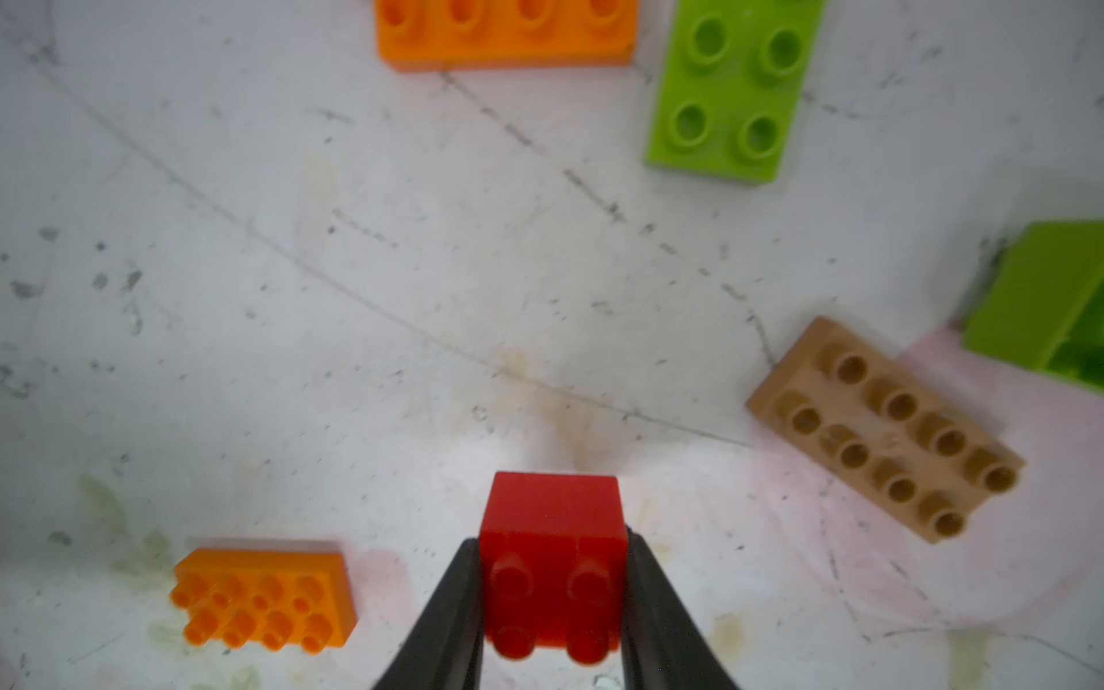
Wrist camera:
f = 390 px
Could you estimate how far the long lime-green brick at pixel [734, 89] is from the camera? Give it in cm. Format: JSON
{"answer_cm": 8.9}
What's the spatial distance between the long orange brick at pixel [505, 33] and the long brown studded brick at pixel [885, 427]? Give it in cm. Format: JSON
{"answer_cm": 13.8}
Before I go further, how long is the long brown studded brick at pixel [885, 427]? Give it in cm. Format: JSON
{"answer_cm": 6.6}
